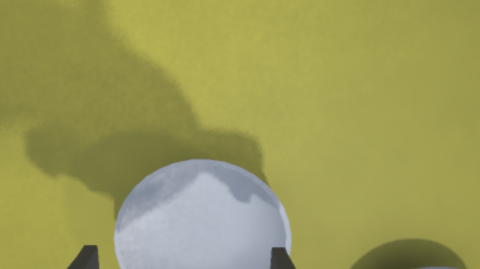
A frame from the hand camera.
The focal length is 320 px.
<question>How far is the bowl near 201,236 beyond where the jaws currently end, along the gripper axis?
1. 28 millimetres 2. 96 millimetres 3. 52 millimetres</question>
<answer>3.</answer>
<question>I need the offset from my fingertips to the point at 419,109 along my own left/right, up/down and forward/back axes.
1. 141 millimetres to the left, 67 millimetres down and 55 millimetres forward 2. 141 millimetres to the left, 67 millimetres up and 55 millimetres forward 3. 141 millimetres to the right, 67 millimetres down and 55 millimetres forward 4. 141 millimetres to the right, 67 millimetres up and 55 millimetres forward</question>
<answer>4.</answer>
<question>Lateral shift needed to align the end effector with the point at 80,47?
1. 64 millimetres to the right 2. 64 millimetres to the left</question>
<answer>2.</answer>
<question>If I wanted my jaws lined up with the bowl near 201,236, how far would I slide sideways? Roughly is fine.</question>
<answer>7 millimetres to the right</answer>
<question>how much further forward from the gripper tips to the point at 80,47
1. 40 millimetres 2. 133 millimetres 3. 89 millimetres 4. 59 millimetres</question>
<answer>4.</answer>
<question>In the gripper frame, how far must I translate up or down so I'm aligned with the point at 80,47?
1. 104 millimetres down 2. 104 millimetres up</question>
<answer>2.</answer>
